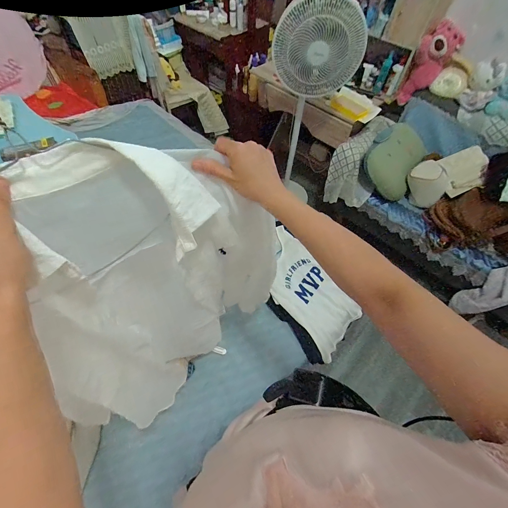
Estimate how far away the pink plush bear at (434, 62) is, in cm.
139.9
